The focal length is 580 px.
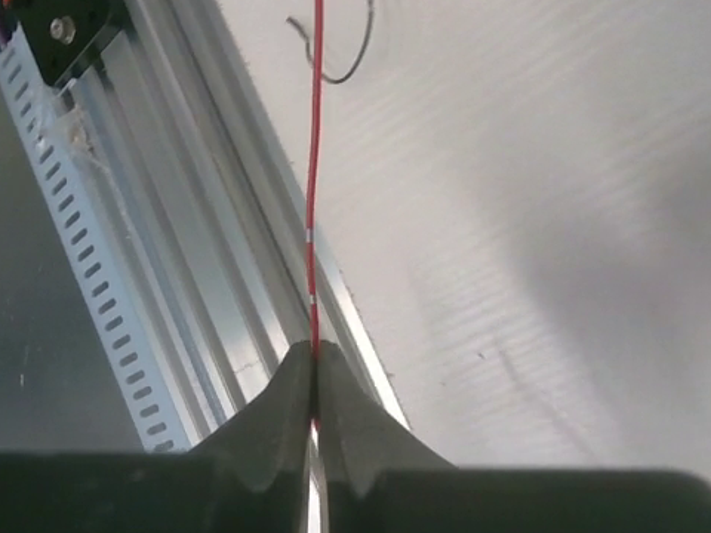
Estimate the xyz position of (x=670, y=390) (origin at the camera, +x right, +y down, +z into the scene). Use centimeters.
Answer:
(10.3, 4.1, 19.3)

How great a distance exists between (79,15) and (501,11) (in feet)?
0.717

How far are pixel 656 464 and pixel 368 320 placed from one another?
0.116 m

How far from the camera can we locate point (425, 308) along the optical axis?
231 millimetres

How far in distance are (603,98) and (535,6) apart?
1.54 inches

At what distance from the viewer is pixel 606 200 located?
0.197 meters

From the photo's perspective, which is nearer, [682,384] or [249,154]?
[682,384]

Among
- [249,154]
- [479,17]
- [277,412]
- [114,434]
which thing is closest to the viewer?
[277,412]

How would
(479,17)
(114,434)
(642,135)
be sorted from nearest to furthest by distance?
(642,135), (479,17), (114,434)

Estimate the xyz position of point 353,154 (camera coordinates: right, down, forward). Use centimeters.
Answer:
(-0.1, -4.6, 24.0)

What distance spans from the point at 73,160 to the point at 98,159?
23 mm

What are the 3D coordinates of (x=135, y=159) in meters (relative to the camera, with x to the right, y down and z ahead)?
(-0.116, -0.057, 0.301)

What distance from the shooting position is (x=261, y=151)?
26.3 cm

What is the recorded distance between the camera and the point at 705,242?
18.5 centimetres

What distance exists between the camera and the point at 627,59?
19.1cm

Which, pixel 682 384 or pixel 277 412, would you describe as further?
pixel 682 384

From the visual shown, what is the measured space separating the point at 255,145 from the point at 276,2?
61mm

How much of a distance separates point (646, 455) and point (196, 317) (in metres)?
0.206

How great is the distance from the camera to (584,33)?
196 millimetres

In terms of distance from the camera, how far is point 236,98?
0.267m

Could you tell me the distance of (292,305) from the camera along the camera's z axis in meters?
0.264

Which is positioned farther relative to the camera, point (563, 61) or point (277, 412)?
point (563, 61)

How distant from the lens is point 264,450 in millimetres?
79
